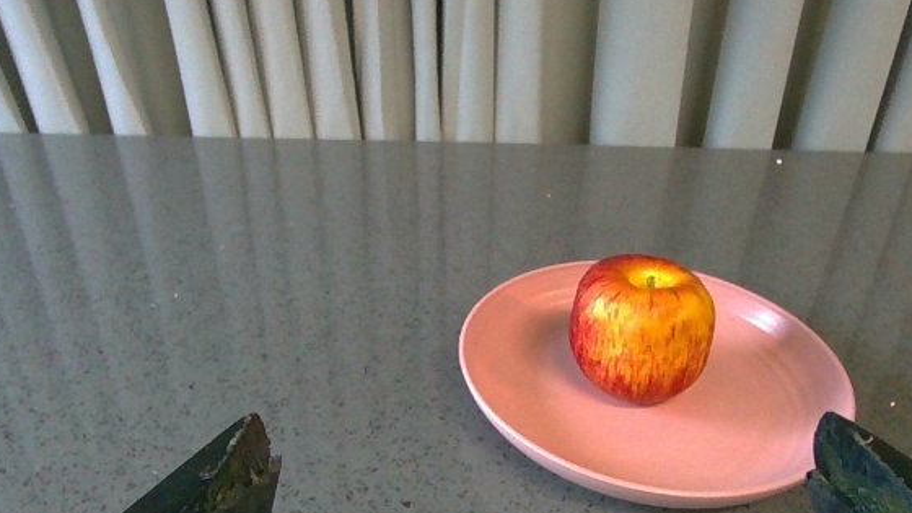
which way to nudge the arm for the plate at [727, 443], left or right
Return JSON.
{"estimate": "right"}
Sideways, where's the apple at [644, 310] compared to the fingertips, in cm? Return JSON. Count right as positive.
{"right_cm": 7.1}
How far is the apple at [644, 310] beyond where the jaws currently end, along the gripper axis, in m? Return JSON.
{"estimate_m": 0.178}
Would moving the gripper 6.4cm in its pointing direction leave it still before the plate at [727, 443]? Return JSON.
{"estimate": true}
